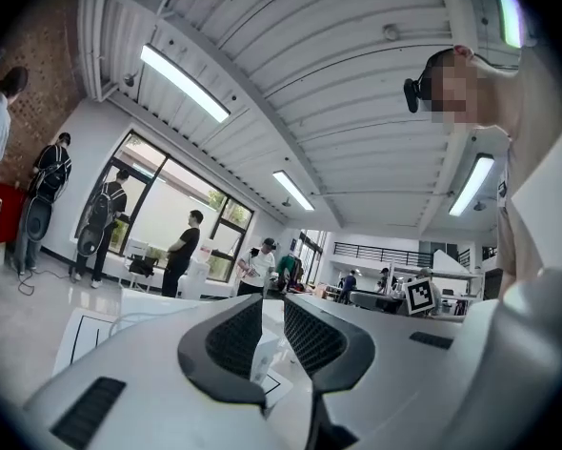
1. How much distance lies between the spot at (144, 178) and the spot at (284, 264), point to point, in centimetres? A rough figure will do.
My estimate is 441 centimetres.
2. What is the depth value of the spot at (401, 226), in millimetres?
I'd say 3038 millimetres.
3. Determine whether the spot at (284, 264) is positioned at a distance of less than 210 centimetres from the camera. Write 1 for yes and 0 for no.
0
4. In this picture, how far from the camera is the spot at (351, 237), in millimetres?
Estimated at 5403 millimetres.
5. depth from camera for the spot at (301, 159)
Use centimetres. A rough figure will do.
Maybe 196 centimetres.
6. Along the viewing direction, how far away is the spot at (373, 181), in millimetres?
About 2113 millimetres from the camera.
